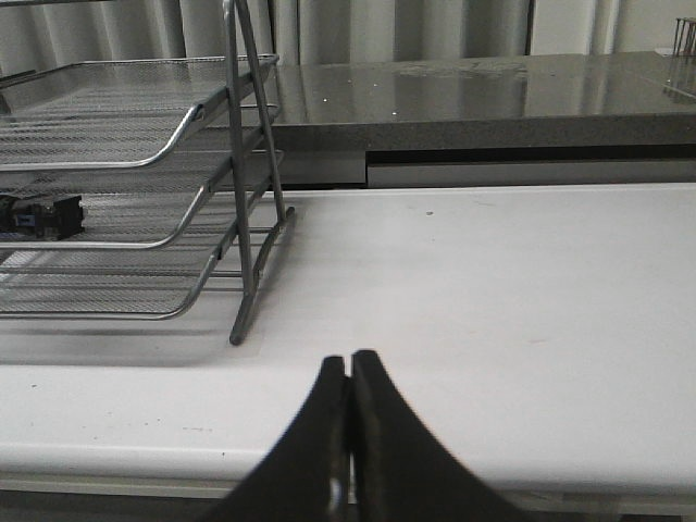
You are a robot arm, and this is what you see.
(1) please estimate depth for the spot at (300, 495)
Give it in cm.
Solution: 6.4
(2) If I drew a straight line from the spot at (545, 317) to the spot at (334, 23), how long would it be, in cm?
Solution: 110.0
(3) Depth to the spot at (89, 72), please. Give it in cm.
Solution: 69.8
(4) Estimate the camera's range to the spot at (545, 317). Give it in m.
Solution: 0.460
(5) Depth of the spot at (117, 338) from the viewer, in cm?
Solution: 45.8
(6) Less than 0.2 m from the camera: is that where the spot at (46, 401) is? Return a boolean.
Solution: false
